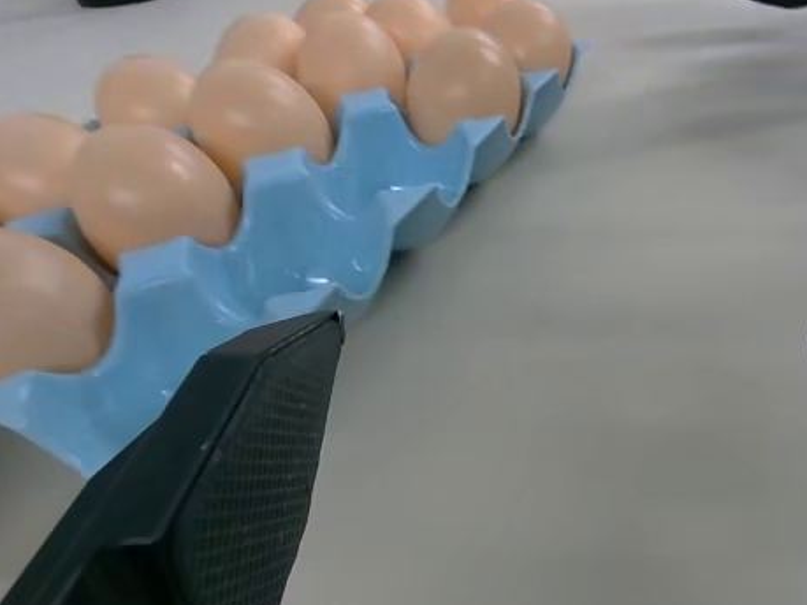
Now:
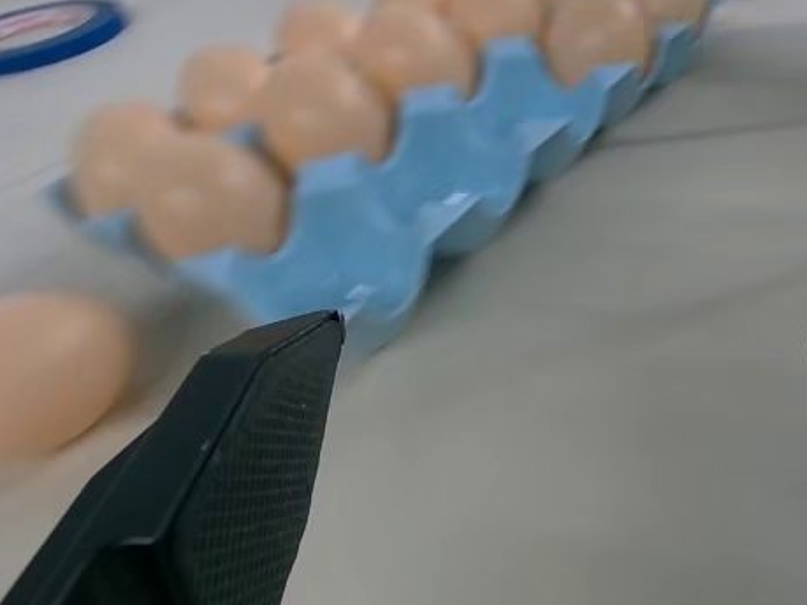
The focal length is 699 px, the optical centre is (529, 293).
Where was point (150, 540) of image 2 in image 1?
on the gripper
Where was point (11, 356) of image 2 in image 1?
out of view
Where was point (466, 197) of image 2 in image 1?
[326, 279]
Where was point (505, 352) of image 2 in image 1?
[381, 453]
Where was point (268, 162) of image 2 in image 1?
[85, 253]
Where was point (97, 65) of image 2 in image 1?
out of view
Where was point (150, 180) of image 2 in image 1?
out of view
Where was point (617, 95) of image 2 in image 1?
[488, 150]
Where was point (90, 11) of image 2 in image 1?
out of view
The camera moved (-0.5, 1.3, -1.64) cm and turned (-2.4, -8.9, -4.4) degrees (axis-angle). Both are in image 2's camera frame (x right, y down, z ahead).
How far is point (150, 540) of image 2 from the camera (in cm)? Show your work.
Same point in image 1: it moves with the camera, so can't triangulate
Depth by eye: about 5.5 cm
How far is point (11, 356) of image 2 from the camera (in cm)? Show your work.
Same point in image 1: out of view, so can't triangulate
Depth by eye: about 16.3 cm
